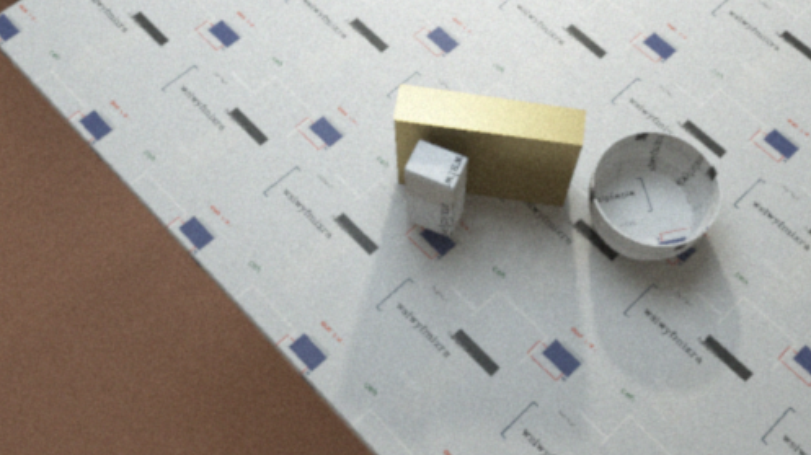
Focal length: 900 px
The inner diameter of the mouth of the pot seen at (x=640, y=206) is 11 cm.
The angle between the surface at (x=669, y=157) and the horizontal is 79°.
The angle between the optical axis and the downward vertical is 25°.
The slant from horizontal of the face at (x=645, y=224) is 0°.
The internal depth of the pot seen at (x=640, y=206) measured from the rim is 5 cm.
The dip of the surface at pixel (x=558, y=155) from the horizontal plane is 90°.
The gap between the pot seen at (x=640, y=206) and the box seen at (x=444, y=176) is 11 cm.
